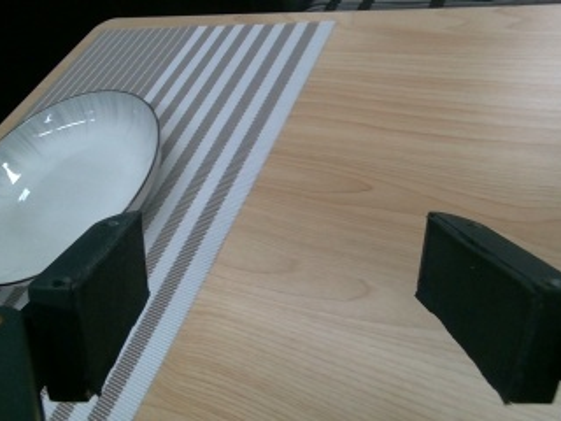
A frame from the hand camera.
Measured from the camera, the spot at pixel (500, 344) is 71 millimeters away.
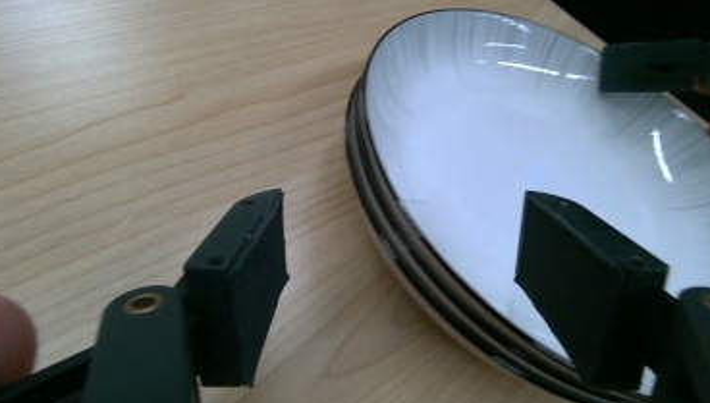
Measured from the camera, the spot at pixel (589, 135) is 221 millimeters away.
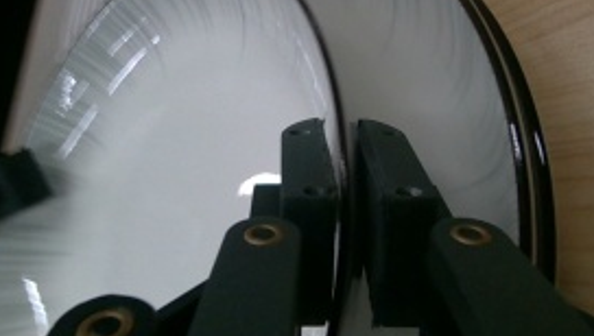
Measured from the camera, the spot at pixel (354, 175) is 91 millimeters away.
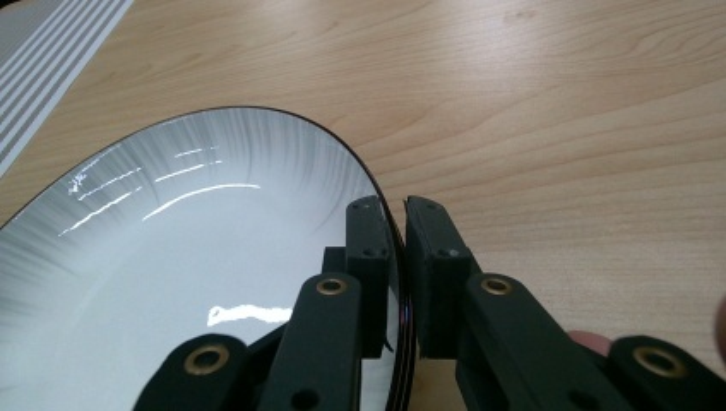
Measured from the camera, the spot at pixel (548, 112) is 172 millimeters away.
